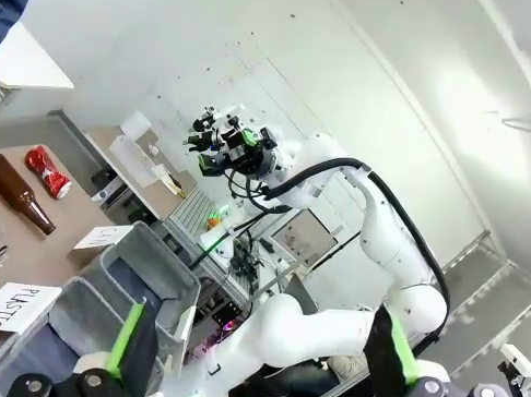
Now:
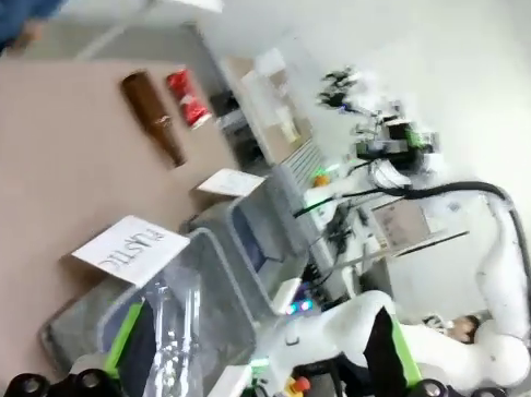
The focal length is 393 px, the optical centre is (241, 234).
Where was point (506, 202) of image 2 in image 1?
[362, 169]
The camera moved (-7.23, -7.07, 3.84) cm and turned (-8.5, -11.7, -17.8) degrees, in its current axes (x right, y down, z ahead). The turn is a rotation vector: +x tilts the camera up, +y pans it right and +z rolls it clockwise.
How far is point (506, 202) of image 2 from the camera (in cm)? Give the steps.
In image 1: (362, 169)
Lens distortion: too large to triangulate
Depth ≈ 62.9 cm
